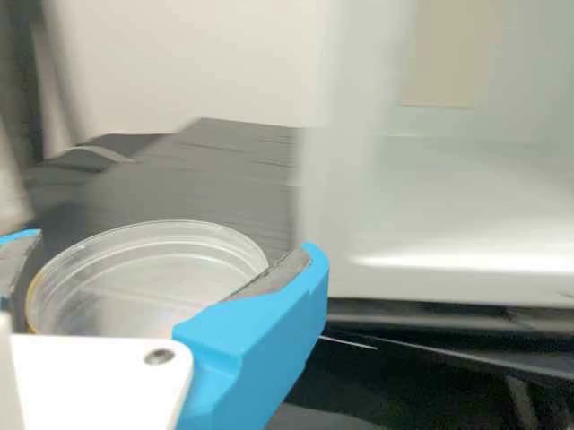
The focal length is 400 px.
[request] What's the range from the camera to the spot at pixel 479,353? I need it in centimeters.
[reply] Measured from the camera, the spot at pixel 479,353 is 33.6 centimeters away.
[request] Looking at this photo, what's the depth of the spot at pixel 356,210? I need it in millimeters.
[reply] The z-distance from the camera to the spot at pixel 356,210 is 274 millimeters.
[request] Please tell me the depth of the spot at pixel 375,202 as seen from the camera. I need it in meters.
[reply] The spot at pixel 375,202 appears at a camera distance of 0.386 meters.
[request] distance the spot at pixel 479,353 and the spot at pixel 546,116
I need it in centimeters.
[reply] The straight-line distance between the spot at pixel 479,353 and the spot at pixel 546,116 is 31.5 centimeters.
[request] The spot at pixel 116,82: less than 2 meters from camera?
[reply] Yes
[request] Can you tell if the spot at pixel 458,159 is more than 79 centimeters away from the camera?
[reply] No
